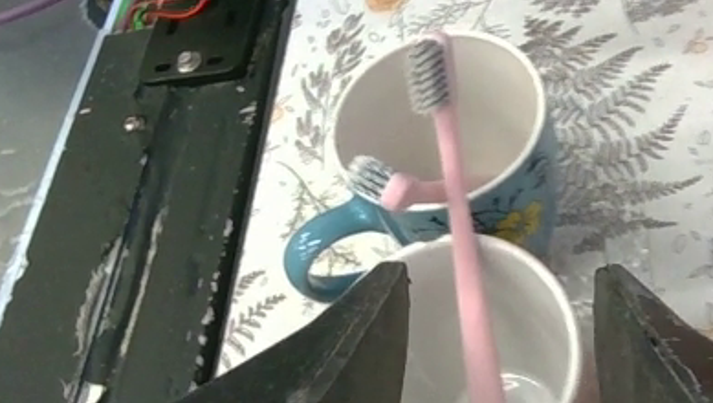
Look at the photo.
the surface at x=158, y=87 camera range: 51cm
the surface at x=603, y=222 depth from viewpoint: 36cm
depth at the surface at x=255, y=376: 10cm
point-to-point distance the surface at x=603, y=222–the surface at x=88, y=140: 31cm
depth reading for the surface at x=503, y=26: 45cm
the surface at x=464, y=99 distance from lens: 33cm
